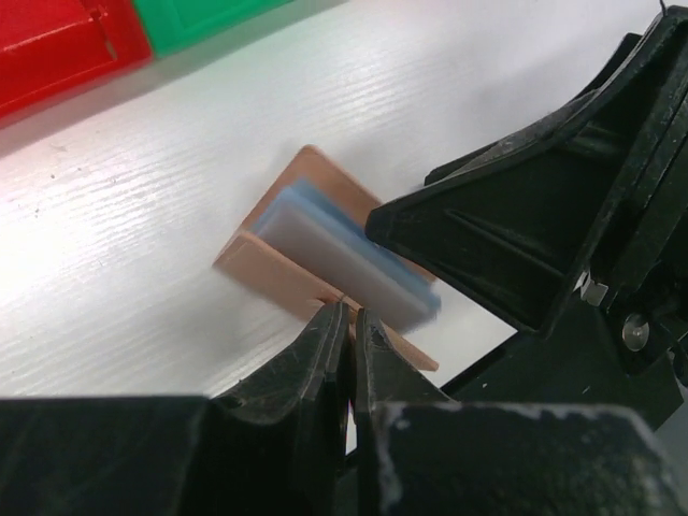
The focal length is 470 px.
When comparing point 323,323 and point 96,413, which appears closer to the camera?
point 96,413

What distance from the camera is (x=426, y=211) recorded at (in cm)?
17.3

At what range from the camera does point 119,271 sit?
23.5cm

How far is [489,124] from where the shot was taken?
1.024 ft

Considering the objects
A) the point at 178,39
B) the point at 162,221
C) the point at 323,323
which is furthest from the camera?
the point at 162,221

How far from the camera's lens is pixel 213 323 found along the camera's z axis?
0.820 ft

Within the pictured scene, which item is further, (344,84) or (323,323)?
(344,84)

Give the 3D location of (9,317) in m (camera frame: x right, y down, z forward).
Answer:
(-0.153, 0.027, 0.219)

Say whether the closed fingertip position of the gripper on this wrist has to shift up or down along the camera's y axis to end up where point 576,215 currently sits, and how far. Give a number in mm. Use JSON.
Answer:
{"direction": "up", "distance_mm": 32}

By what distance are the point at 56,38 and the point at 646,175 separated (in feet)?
0.716

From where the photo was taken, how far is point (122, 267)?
236mm

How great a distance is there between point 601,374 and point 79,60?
38.0 cm

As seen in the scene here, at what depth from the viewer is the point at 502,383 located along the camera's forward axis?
313mm

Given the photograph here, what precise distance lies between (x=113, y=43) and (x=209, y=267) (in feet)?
0.361

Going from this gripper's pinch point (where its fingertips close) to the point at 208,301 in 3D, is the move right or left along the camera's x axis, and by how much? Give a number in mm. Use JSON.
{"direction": "left", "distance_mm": 75}

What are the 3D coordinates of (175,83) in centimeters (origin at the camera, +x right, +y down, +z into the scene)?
(-8.6, -9.0, 24.5)

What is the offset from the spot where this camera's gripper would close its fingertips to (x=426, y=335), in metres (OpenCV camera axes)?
(0.049, 0.031, 0.145)

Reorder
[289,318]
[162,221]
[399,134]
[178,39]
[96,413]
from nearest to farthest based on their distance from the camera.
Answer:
[96,413] → [178,39] → [162,221] → [289,318] → [399,134]

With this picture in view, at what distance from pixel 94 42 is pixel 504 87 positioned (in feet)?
0.811

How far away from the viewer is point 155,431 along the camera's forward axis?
0.106 feet

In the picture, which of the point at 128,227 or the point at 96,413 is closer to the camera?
the point at 96,413

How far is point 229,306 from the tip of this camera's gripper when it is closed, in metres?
0.122

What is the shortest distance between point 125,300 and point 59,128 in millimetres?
87

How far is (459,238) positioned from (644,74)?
0.075 metres

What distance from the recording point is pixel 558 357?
0.330 metres

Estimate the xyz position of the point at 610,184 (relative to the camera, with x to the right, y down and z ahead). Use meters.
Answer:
(0.082, -0.023, 0.139)

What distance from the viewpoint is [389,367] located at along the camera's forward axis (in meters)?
0.091
